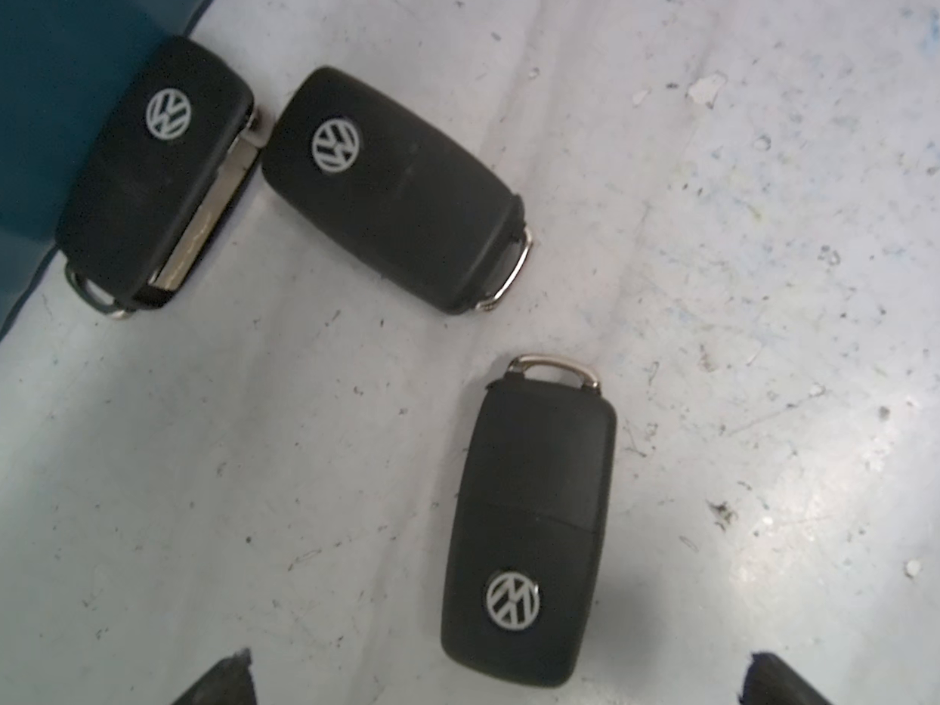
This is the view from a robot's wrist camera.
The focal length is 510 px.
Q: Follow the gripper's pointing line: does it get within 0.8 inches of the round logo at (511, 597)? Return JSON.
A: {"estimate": true}
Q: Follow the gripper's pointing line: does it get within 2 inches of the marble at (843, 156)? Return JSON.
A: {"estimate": false}
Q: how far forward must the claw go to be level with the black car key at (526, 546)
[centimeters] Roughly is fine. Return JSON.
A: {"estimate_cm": 2}
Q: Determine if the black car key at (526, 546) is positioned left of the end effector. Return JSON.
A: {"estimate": false}
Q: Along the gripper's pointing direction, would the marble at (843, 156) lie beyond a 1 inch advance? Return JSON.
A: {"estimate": true}
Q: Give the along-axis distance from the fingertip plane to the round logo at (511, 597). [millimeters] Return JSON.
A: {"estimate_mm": 17}
